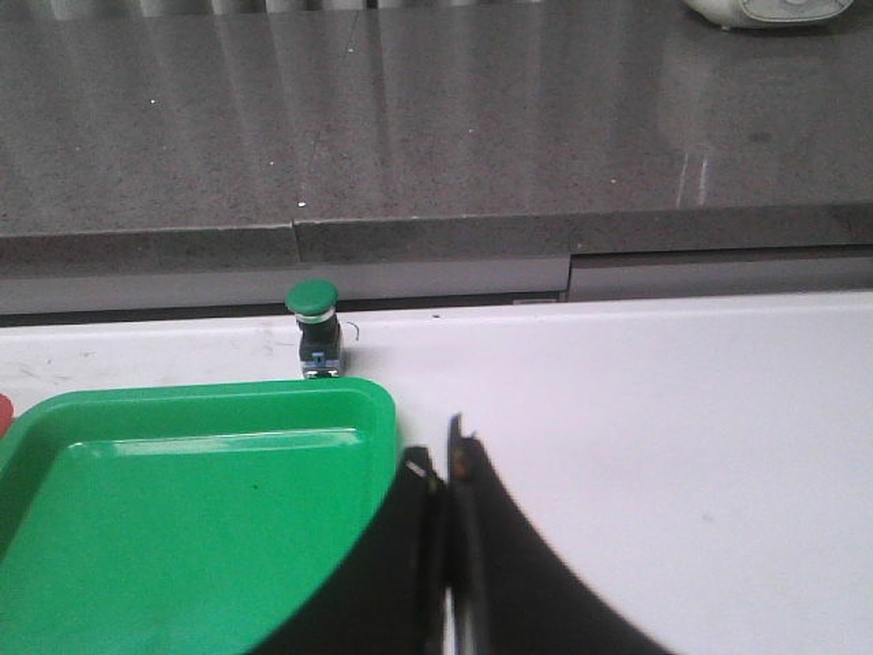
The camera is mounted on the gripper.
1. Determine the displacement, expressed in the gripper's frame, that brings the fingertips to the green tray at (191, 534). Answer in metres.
You'd move 0.153 metres left, 0.204 metres down and 0.244 metres forward.
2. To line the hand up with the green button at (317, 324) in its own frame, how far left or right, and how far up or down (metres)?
Go 0.090 metres left and 0.109 metres down.
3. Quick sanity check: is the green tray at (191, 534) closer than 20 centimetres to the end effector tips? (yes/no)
no
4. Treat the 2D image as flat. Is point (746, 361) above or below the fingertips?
Point (746, 361) appears above the fingertips in the 2D image.
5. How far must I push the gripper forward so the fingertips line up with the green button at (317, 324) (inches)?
Looks like 14.1 inches.
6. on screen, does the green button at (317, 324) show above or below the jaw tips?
The green button at (317, 324) appears above the jaw tips in the photo.
